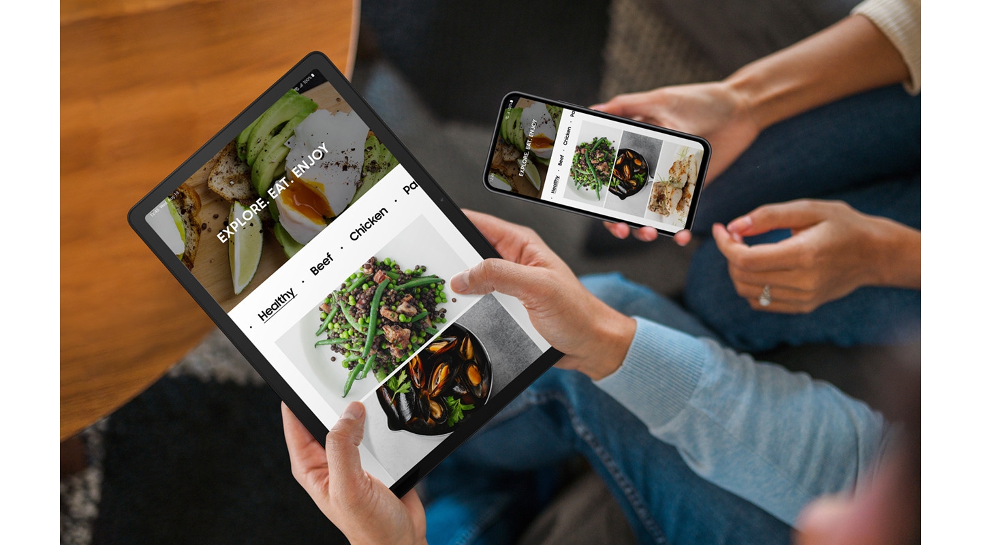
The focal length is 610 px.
The width of the tablet located at (x=345, y=272) is 16.2 cm.
Edge to edge, the smartphone located at (x=595, y=163) spans 7.6 cm.
The distance between the lens and the tablet located at (x=345, y=272) is 38.7 cm.
Taking the smartphone located at (x=595, y=163) and the tablet located at (x=345, y=272) at their real sizes, the bigger is the tablet.
The scene depth at the smartphone located at (x=595, y=163) is 44.8 cm.
